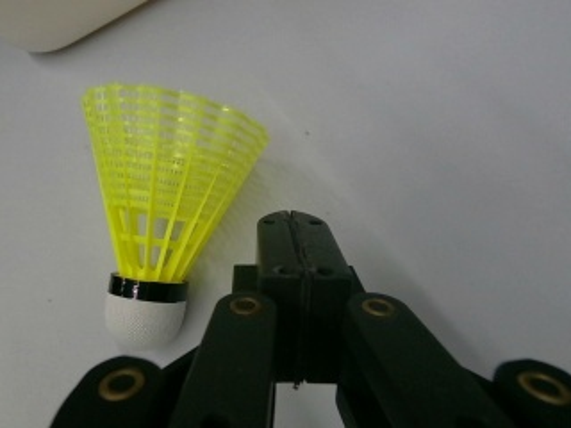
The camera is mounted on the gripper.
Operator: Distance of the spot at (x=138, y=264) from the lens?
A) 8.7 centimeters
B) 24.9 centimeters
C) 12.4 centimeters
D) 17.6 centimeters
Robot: C
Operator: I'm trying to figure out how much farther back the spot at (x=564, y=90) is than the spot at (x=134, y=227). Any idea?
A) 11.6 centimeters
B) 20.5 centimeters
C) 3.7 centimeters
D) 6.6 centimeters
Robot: C
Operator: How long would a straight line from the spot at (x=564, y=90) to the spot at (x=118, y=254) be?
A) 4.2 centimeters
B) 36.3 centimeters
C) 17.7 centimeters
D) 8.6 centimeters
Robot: C
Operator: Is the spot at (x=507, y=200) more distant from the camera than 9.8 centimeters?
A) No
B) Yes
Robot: B
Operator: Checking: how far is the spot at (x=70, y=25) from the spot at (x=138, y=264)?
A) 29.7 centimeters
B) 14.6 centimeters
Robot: B
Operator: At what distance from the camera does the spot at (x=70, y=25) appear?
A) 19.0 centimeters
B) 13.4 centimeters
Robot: A
